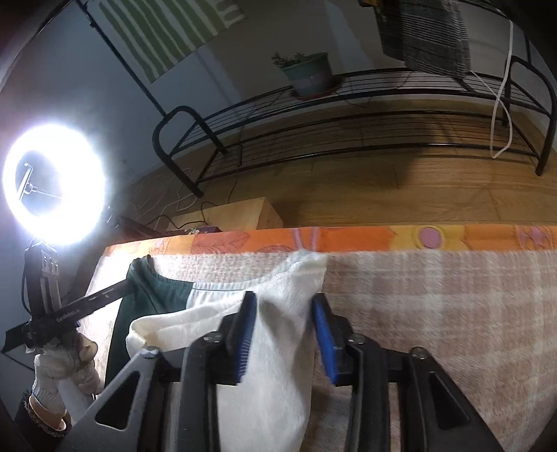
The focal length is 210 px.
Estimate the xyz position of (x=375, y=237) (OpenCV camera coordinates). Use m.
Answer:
(0.068, -0.002, 0.142)

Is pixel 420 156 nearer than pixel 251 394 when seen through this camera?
No

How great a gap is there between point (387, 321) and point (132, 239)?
0.467 meters

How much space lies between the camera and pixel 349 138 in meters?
0.691

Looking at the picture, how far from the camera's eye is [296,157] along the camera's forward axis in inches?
28.77

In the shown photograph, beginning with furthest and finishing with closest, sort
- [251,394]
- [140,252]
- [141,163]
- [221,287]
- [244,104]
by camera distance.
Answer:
[141,163] → [244,104] → [140,252] → [221,287] → [251,394]

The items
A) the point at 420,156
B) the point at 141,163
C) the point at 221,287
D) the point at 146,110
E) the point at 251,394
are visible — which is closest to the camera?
the point at 251,394

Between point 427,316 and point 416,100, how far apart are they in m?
0.995

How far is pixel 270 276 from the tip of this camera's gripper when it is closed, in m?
0.027

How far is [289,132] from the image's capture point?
86.0 centimetres

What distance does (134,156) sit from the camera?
1.460m

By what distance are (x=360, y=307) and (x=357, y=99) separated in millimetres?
967

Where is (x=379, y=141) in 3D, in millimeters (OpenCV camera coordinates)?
(342, -337, 626)

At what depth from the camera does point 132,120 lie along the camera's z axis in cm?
113.6

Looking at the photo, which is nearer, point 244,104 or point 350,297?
point 350,297

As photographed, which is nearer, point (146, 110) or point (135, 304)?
point (135, 304)

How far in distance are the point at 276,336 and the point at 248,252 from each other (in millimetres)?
81

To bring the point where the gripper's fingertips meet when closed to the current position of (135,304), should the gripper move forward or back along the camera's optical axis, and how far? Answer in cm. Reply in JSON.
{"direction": "forward", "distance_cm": 7.7}

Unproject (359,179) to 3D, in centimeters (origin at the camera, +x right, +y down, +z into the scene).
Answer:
(23.8, -18.2, 59.8)

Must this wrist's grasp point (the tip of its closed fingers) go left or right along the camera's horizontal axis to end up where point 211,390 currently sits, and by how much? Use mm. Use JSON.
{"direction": "left", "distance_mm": 22}

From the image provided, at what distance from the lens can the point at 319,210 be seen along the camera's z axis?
613 mm

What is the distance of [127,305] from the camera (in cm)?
20.6

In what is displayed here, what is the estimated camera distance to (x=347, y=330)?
0.084 m

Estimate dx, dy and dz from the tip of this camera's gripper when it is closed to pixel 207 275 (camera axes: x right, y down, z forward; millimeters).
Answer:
(-66, -4, 57)

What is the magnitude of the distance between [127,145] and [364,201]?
6.037ft

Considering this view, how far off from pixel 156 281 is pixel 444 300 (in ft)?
0.863

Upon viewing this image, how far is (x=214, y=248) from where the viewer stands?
8.00 inches
